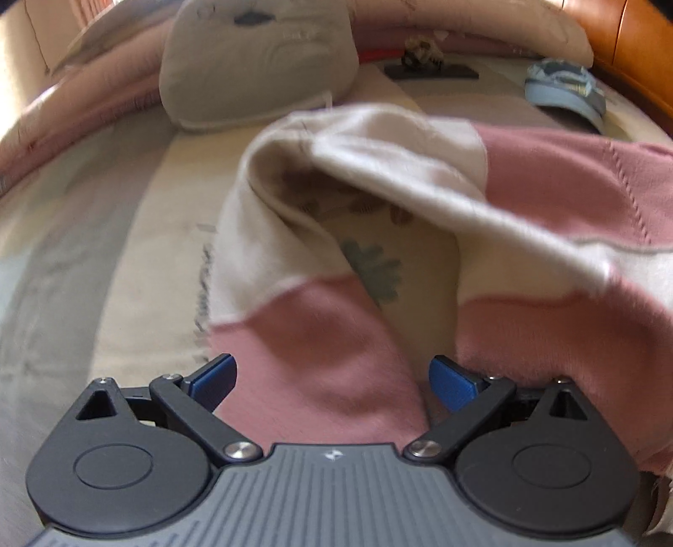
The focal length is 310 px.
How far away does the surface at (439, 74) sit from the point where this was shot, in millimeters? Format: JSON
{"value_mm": 417}
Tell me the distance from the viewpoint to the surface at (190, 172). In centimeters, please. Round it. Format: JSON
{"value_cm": 32}
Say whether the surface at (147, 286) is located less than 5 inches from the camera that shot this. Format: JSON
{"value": false}
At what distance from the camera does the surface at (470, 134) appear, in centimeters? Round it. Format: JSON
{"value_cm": 23}
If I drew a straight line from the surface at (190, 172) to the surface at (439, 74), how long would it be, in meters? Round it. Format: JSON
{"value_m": 0.42}
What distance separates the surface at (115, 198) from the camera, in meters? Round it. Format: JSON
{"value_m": 0.32}
